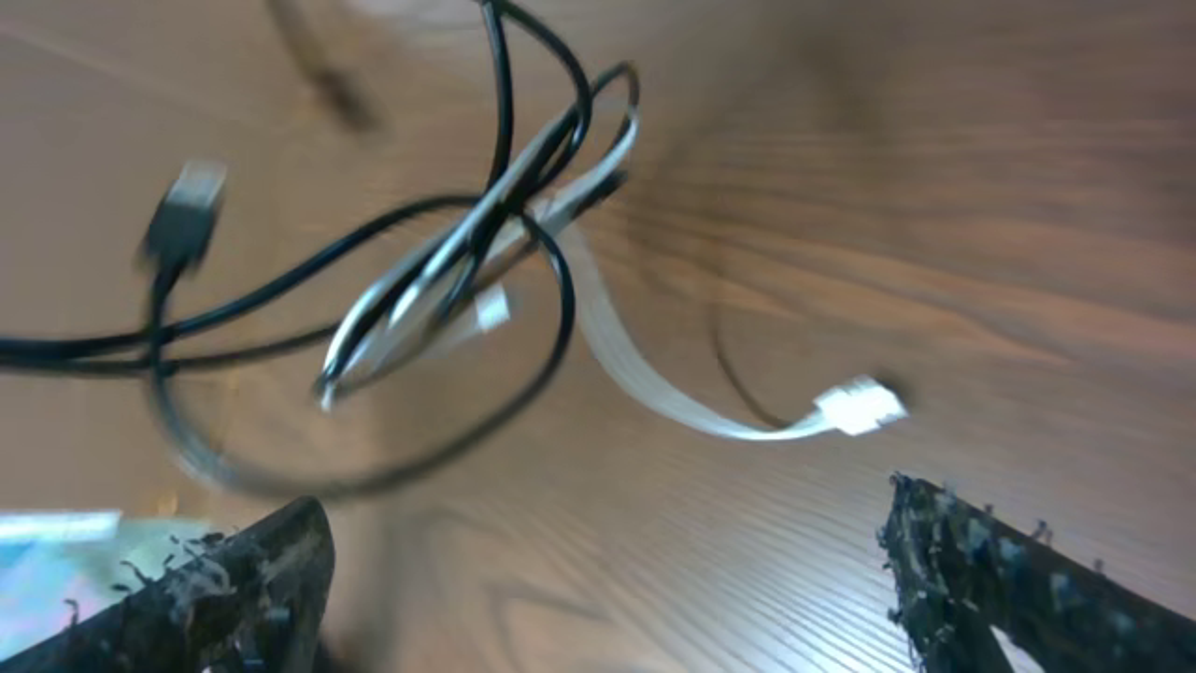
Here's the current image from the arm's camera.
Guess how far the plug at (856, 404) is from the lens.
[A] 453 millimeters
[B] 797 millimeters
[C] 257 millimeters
[C]
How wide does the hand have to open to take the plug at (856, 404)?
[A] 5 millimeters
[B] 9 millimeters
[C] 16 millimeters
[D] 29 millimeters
[D]
